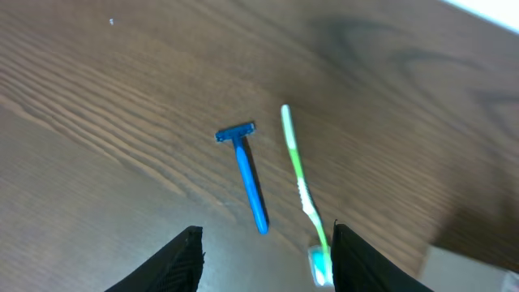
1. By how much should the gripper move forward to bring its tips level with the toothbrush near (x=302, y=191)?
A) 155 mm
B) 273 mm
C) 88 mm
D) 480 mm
A
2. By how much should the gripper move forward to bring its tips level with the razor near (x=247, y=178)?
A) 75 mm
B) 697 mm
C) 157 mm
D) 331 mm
C
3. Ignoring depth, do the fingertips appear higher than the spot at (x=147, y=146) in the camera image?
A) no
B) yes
A
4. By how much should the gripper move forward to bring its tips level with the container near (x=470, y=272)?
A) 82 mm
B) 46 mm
A
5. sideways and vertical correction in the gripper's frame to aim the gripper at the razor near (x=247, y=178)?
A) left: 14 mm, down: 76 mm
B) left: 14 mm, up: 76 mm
A
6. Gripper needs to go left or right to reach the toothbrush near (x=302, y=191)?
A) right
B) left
A
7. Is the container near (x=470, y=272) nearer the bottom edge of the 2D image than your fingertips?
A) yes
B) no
A
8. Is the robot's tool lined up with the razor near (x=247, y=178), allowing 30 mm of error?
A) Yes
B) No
B
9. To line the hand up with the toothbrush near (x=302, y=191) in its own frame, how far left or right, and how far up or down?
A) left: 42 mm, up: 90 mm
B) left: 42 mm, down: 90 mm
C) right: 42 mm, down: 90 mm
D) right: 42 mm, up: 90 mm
C
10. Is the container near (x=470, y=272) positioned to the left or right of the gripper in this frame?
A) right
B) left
A
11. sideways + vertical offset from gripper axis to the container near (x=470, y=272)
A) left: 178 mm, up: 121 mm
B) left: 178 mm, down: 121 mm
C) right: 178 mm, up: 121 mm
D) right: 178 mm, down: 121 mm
D
